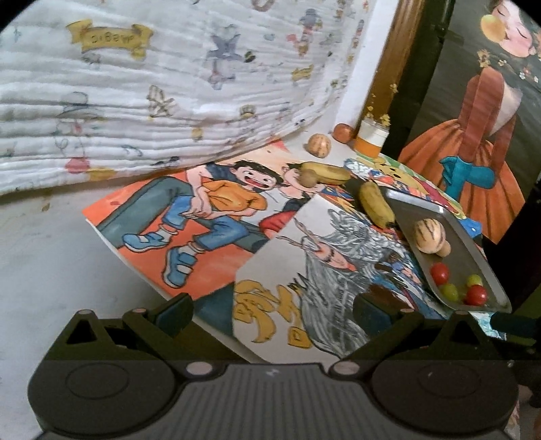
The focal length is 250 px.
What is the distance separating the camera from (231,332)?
0.508 ft

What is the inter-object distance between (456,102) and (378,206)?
0.78 metres

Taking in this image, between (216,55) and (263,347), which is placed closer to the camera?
(263,347)

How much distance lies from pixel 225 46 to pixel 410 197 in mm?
438

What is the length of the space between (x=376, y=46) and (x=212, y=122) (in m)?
0.68

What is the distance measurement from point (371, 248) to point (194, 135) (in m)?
0.24

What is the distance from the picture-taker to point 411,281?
0.25m

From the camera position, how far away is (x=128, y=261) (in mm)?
172

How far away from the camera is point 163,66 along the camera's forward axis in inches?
6.46

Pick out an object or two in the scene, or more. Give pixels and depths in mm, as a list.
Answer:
- orange dress [473,152]: 696 mm
- striped pale melon [428,234]: 298 mm
- metal tray [473,247]: 362 mm
- wooden post [389,68]: 580 mm

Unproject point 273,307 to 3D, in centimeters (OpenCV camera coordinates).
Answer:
(0.1, 5.2, 17.6)

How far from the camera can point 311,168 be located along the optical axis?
0.38 m

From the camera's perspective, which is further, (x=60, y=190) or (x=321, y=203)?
(x=321, y=203)

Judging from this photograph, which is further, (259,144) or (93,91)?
(259,144)

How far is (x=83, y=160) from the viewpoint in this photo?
0.16 meters

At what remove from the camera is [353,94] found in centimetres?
67.7

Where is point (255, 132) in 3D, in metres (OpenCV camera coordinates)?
(-0.025, -0.147, 0.342)

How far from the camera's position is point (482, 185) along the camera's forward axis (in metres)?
0.72
